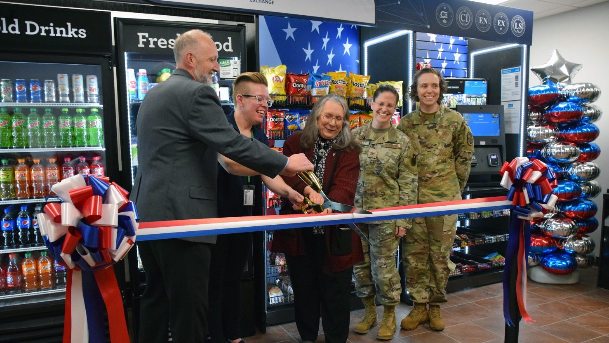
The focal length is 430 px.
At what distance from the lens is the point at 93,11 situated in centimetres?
283

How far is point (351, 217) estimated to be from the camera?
2.00 meters

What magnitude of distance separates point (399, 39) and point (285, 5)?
1182 mm

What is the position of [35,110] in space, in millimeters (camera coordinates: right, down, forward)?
(-1963, -444, 3170)

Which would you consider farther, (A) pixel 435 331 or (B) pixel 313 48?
(B) pixel 313 48

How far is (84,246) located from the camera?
1368 mm

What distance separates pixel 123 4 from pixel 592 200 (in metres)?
5.82

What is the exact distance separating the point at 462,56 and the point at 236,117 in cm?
328

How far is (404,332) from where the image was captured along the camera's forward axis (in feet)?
10.8

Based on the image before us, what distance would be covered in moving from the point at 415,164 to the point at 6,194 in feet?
9.59

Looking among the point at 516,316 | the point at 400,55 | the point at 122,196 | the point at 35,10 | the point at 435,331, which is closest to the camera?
the point at 122,196

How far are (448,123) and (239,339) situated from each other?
7.17 feet

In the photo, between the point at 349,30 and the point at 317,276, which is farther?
the point at 349,30

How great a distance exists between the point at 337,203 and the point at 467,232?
304 centimetres

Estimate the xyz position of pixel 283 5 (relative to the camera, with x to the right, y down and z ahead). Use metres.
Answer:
(-0.16, -1.23, 3.21)

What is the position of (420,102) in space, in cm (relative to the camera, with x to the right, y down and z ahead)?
(90, -54, 336)

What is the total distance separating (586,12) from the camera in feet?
18.7

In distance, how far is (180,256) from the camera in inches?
75.4

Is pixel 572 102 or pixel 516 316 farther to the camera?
pixel 572 102

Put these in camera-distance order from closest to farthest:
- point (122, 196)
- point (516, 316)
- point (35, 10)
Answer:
point (122, 196) < point (516, 316) < point (35, 10)

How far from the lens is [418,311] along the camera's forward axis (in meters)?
3.37

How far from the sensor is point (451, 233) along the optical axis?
3.30 m

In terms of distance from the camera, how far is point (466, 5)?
13.2 ft
